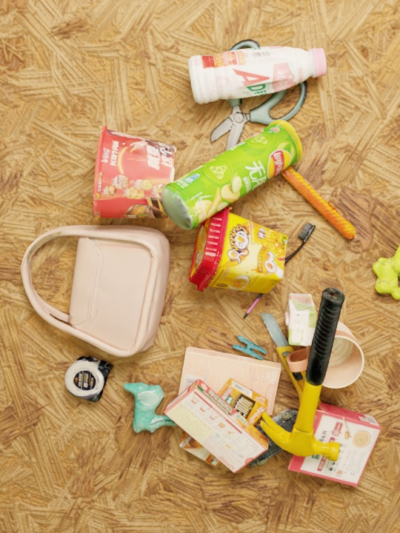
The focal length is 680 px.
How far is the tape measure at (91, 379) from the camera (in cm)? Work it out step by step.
Edge pixels: (93, 357), (77, 397)
Physical size ≈ 7.0 cm
Apparent size = √((93 − 77)² + (397 − 357)²) = 43 px
Distance from the camera = focal length × physical size ÷ apparent size = 680 × 7.0 ÷ 43 = 110.7 cm
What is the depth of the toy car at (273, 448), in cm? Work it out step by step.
Edge pixels: (289, 408), (262, 464)
Physical size ≈ 10.2 cm
Apparent size = √((289 − 262)² + (464 − 408)²) = 62 px
Distance from the camera = focal length × physical size ÷ apparent size = 680 × 10.2 ÷ 62 = 111.9 cm
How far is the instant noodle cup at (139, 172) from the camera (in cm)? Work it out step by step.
Edge pixels: (105, 127), (105, 217)
Physical size ≈ 13.3 cm
Apparent size = 217 − 127 = 90 px
Distance from the camera = focal length × physical size ÷ apparent size = 680 × 13.3 ÷ 90 = 100.5 cm
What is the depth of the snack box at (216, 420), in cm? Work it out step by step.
Edge pixels: (180, 393), (252, 461)
Physical size ≈ 15.5 cm
Apparent size = √((252 − 180)² + (461 − 393)²) = 99 px
Distance from the camera = focal length × physical size ÷ apparent size = 680 × 15.5 ÷ 99 = 106.5 cm
